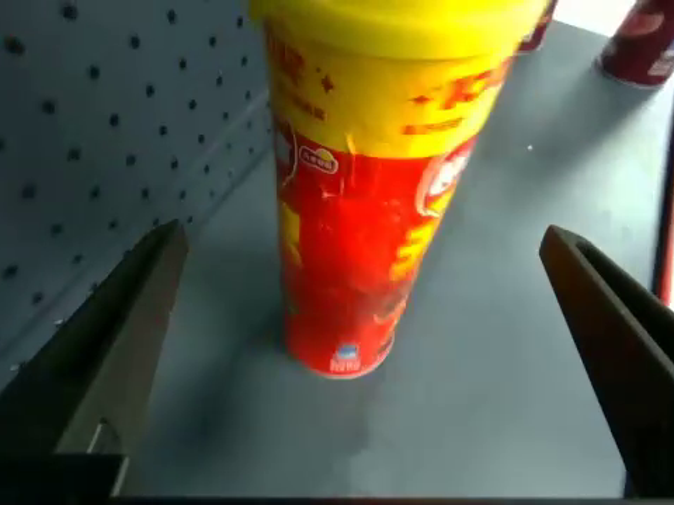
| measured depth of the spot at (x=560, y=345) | 27.8 cm. |
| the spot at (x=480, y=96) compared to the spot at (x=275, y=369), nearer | The spot at (x=480, y=96). |
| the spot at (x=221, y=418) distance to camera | 24.7 cm. |
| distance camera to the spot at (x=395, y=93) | 10.8 cm. |
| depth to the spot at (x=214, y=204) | 32.1 cm. |
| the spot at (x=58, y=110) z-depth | 18.8 cm. |
